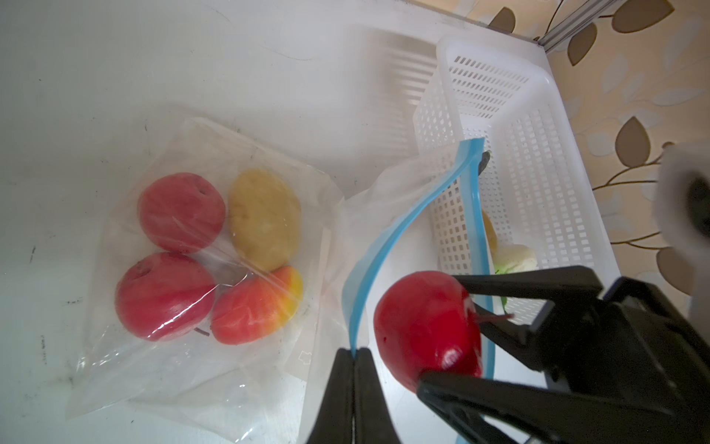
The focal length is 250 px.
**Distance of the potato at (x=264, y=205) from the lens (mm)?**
226 millimetres

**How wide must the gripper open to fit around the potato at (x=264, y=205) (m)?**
0.065 metres

